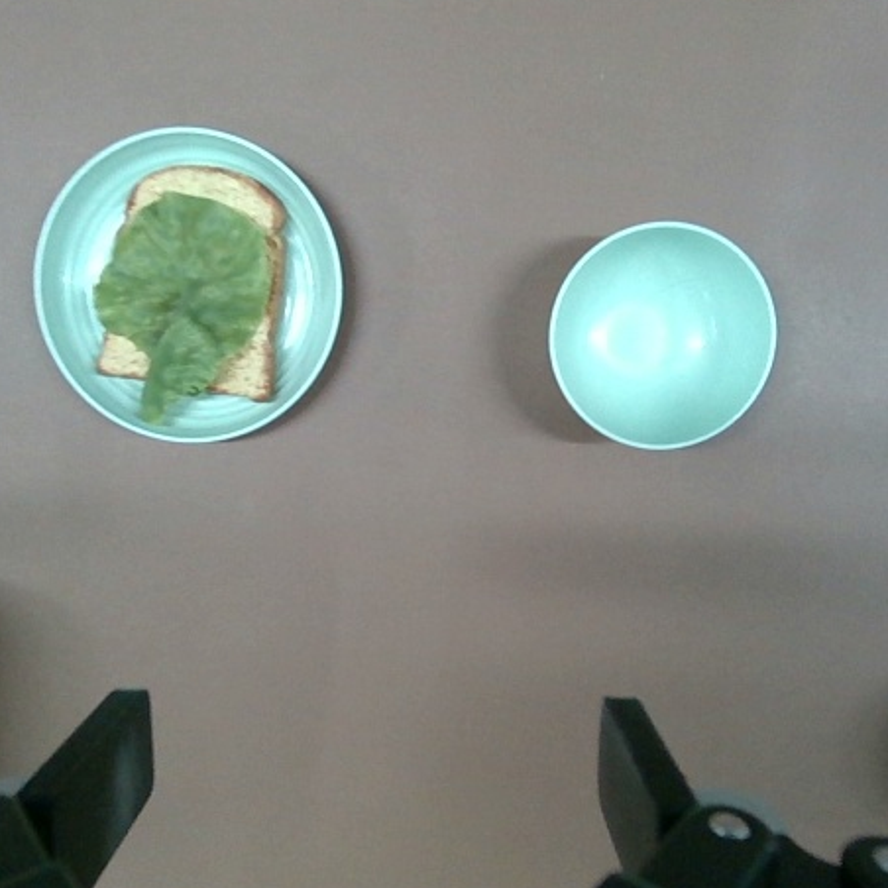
tool tip to the bowl seen at x=665, y=315:
39.9 centimeters.
